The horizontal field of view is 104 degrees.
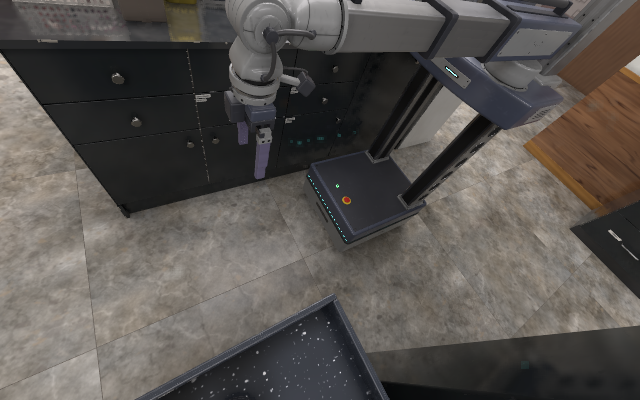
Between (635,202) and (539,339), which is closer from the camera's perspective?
(539,339)

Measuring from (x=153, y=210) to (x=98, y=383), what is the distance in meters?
0.725

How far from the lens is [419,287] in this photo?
145.5cm

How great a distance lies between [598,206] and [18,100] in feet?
14.563

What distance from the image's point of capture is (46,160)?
1.288m

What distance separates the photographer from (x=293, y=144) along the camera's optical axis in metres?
1.386

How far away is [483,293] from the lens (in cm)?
154.8

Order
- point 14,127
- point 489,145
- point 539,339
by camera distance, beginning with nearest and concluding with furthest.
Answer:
point 539,339 → point 14,127 → point 489,145

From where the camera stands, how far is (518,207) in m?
2.099

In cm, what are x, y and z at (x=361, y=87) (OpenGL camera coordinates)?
(21.0, 57.0, -126.7)

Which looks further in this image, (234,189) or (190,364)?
(234,189)

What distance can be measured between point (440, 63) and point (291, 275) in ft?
3.604

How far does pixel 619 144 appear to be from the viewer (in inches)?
83.21

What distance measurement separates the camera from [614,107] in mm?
2082

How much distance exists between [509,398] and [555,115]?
14.673 feet

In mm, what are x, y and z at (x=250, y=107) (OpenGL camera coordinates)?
(-99, 132, -357)

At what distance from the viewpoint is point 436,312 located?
139.8 cm

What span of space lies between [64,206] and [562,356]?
1777 millimetres

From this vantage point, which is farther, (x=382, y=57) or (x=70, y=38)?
(x=382, y=57)

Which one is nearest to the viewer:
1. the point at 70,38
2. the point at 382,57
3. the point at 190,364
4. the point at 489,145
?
the point at 70,38

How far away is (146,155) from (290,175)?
82.0 cm

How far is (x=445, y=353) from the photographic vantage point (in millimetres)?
564

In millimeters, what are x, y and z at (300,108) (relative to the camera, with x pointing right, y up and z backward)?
(-92, 434, -1186)
